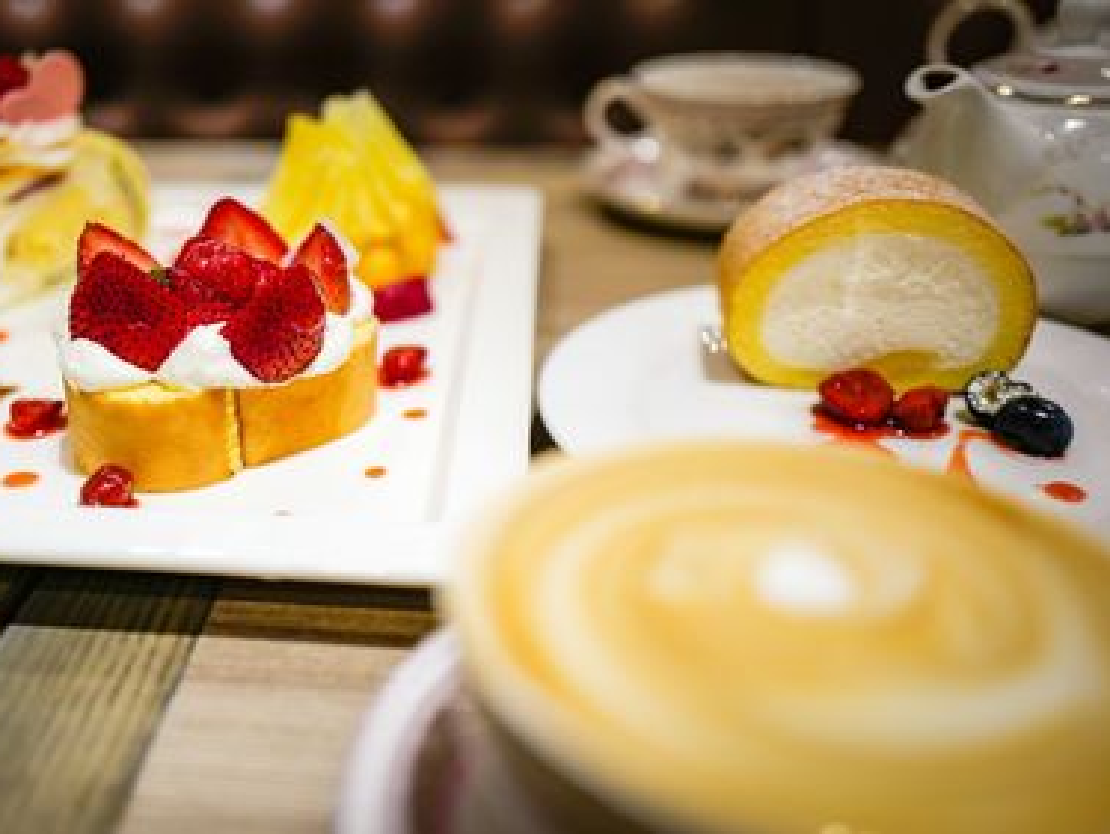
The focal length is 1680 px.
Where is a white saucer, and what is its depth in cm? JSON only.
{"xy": [669, 197], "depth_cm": 65.8}
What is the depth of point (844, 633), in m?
0.323
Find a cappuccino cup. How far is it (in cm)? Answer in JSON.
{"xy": [725, 117], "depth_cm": 63.0}
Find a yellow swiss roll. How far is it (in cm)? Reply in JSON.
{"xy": [874, 283], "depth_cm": 50.2}
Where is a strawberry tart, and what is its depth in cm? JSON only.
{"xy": [215, 351], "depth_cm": 47.5}
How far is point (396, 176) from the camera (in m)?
0.604
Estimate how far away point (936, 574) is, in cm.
33.3
